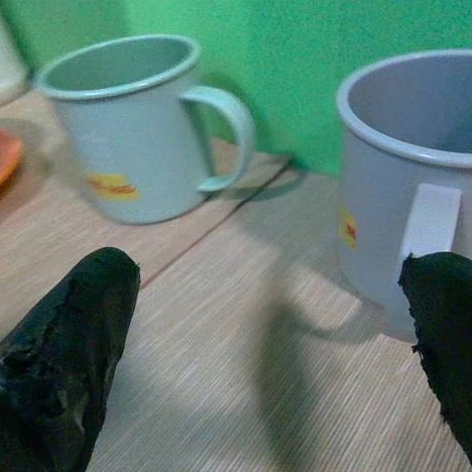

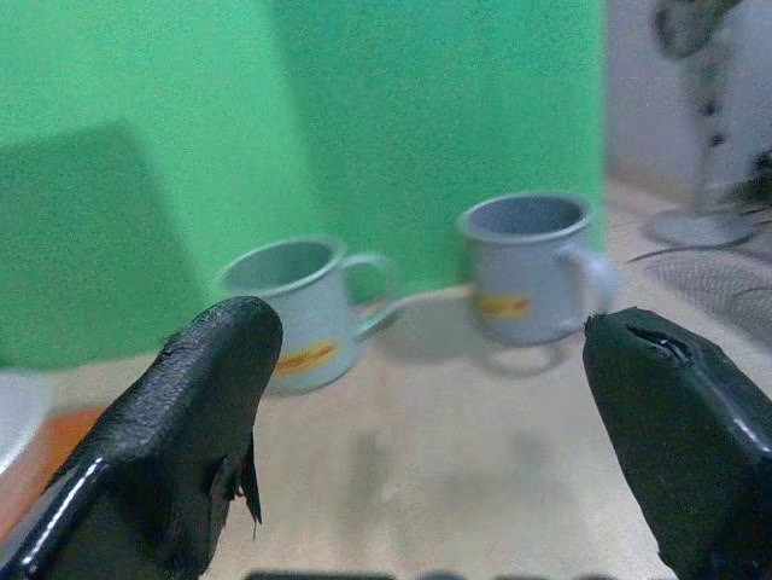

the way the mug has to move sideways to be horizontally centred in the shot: left.
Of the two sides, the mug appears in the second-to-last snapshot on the left.
